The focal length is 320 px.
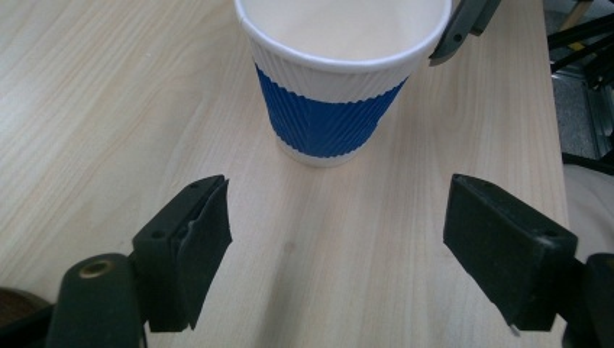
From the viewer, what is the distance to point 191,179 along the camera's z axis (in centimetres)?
17.6

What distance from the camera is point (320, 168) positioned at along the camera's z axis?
184 mm

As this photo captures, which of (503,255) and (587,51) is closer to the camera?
(503,255)

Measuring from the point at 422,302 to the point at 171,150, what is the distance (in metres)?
0.159

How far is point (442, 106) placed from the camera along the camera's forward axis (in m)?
0.211

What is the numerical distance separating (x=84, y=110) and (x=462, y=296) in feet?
0.783

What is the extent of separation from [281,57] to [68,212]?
0.467 feet

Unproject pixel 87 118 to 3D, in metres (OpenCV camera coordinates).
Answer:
(-0.133, -0.034, 0.188)

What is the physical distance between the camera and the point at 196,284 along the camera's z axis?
0.075m

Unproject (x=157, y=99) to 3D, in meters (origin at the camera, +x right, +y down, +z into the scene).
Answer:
(-0.095, -0.047, 0.198)

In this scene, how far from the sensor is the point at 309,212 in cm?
17.2

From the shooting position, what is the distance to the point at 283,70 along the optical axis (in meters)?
0.111

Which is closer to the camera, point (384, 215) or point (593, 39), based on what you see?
point (384, 215)

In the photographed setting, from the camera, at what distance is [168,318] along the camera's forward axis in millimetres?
69

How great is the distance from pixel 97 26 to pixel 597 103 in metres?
1.442

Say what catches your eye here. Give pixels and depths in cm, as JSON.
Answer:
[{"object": "cup", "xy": [336, 87], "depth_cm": 11.1}]

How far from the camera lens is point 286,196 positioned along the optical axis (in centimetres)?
17.5

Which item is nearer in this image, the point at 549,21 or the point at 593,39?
the point at 593,39
